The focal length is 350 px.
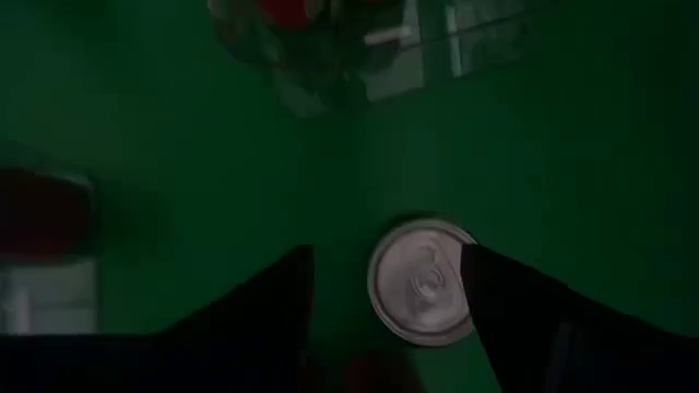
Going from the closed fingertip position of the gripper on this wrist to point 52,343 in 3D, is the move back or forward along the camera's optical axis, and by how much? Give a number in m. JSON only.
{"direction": "back", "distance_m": 0.074}

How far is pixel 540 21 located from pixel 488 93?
0.082 meters

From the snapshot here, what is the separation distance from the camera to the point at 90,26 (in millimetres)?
323

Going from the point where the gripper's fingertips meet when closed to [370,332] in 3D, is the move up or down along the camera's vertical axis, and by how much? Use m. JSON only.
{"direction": "down", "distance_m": 0.082}

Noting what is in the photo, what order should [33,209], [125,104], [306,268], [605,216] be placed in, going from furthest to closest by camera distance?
[125,104], [605,216], [33,209], [306,268]

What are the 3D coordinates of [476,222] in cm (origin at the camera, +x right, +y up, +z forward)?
(9.9, -1.8, 27.9)

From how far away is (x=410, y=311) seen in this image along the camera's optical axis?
155mm

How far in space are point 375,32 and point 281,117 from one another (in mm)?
111

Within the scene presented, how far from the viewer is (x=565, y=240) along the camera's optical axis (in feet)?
0.899

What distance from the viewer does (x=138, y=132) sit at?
0.305 meters

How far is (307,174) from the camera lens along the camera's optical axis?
292 mm

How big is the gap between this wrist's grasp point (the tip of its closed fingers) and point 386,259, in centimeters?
5.4

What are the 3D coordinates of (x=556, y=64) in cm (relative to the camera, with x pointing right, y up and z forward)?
(17.3, 11.4, 29.7)

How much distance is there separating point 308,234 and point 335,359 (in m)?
0.098

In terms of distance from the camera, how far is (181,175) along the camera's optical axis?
297 mm

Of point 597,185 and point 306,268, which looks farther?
point 597,185

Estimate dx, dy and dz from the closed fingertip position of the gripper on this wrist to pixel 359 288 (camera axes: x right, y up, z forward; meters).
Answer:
(-0.004, -0.050, 0.166)

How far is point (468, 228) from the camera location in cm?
27.9

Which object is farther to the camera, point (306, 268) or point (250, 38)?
point (250, 38)

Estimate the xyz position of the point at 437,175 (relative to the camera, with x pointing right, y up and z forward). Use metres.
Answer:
(0.069, 0.020, 0.287)

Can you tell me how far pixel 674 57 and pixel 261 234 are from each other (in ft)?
1.224

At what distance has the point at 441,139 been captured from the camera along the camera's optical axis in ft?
0.955

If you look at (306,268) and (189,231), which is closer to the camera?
(306,268)

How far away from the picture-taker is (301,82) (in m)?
0.304

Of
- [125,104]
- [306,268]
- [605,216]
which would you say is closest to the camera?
[306,268]

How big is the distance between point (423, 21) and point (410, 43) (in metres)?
0.024

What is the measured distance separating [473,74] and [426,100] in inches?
1.83
